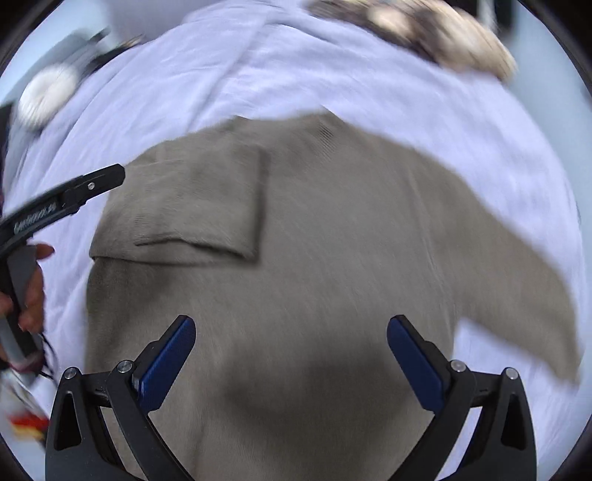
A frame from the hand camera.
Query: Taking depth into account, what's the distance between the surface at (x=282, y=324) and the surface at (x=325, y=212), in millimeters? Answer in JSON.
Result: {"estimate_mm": 108}
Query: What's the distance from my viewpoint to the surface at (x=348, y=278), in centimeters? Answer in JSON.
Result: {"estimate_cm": 18.9}
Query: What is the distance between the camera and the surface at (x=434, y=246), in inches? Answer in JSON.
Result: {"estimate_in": 7.4}
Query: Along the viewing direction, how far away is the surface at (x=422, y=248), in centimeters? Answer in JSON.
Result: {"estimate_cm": 19.0}
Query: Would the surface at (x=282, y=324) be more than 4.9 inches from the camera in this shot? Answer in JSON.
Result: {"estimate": true}
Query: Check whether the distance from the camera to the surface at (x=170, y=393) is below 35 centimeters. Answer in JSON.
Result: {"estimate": true}
